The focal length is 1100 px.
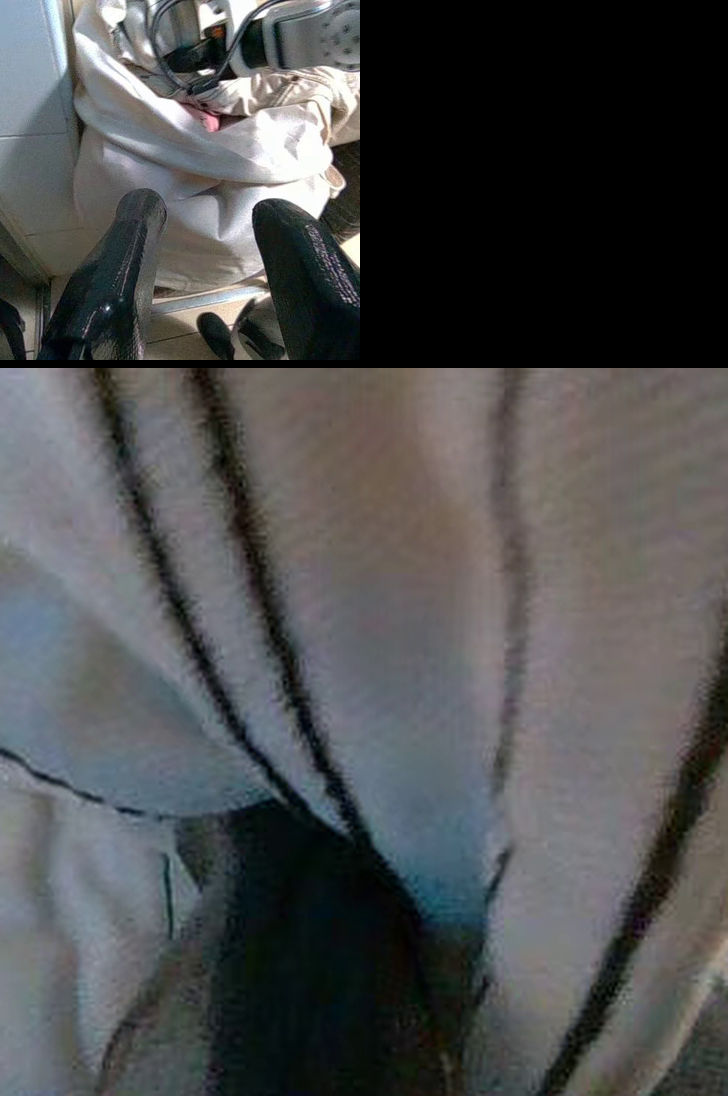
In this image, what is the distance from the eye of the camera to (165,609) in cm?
6.1

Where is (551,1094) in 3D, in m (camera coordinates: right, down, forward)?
(0.010, 0.020, 0.061)

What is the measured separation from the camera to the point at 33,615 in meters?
0.07

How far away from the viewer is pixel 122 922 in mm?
102

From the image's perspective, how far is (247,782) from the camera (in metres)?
0.07

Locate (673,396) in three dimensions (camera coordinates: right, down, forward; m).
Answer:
(0.017, -0.018, 0.059)

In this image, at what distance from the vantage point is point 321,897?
6.5 centimetres

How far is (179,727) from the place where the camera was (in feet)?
0.23

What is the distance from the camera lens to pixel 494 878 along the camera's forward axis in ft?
0.20

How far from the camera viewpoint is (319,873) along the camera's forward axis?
0.218 ft

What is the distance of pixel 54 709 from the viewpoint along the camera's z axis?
2.86 inches

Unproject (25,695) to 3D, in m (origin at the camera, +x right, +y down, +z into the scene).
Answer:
(-0.023, -0.002, 0.073)
